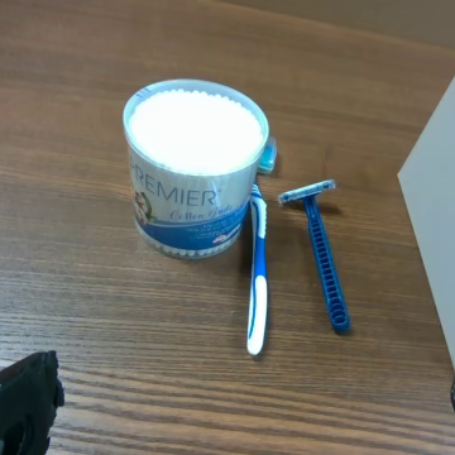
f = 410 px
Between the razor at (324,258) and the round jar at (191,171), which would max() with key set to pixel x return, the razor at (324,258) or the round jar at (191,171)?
the razor
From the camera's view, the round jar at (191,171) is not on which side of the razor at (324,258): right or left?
right
